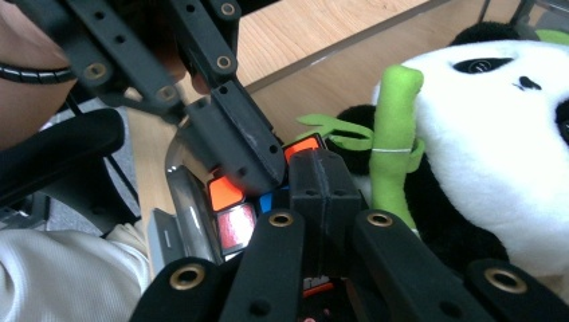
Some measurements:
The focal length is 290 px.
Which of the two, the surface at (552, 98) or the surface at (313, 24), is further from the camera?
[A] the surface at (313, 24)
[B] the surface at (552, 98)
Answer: A
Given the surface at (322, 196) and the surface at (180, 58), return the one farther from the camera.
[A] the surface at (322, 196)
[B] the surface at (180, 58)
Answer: B
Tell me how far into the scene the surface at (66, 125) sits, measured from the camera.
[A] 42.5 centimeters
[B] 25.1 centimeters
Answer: A
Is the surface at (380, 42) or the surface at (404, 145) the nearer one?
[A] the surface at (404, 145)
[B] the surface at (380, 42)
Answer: A
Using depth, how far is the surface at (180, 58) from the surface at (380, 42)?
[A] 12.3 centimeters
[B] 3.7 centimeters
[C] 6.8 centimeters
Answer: A
